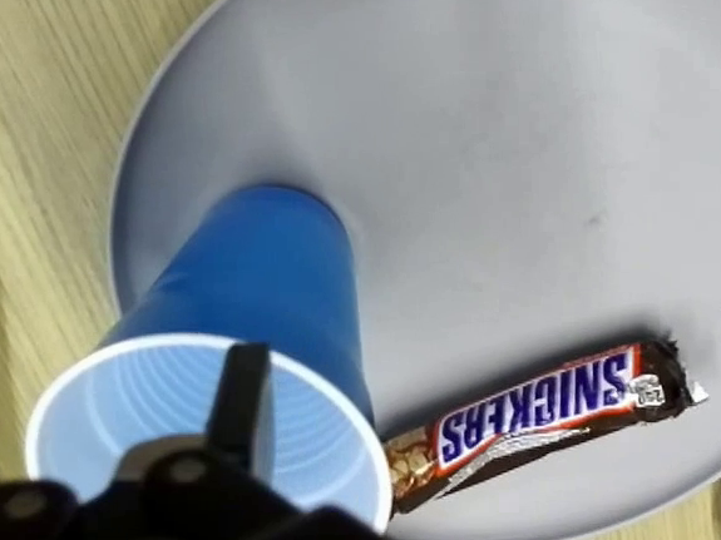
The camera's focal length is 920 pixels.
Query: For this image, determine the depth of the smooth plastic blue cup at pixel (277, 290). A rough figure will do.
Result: 24 centimetres
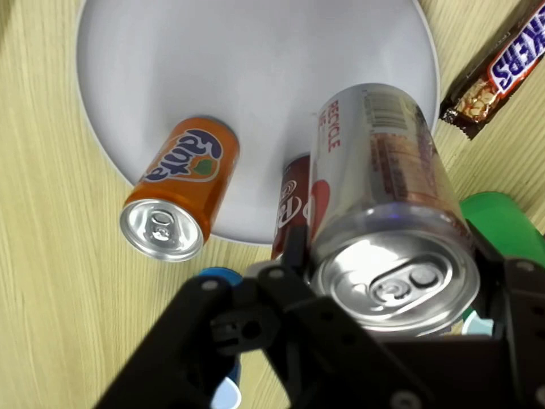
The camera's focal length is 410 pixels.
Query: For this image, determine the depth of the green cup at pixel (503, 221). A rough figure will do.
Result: 31 centimetres
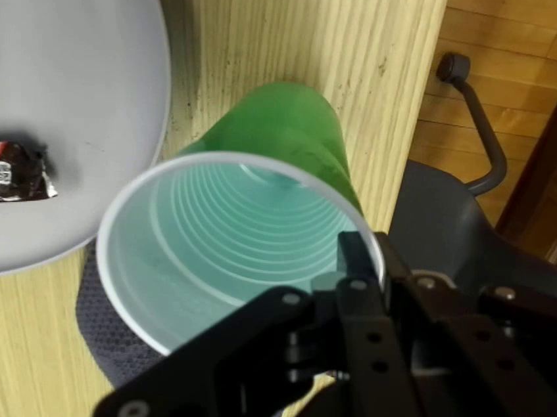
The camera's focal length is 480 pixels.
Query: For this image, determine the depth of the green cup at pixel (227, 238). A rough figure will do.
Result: 21 centimetres
